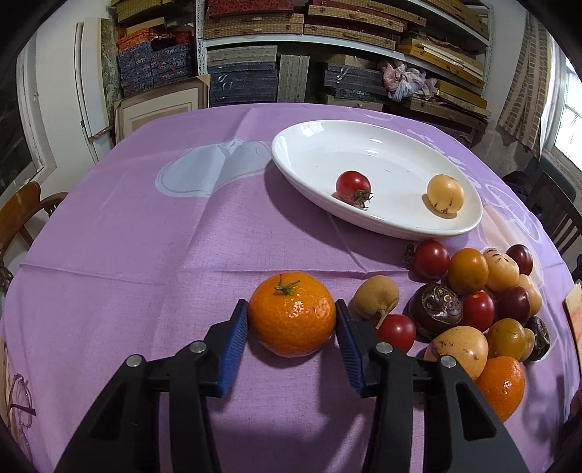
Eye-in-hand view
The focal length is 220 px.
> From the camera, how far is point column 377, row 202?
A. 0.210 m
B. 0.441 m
A
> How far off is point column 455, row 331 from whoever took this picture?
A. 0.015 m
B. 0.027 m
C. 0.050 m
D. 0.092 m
D
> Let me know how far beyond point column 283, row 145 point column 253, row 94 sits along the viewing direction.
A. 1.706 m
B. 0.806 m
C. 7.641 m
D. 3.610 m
B
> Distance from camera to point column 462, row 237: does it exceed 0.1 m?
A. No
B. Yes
B
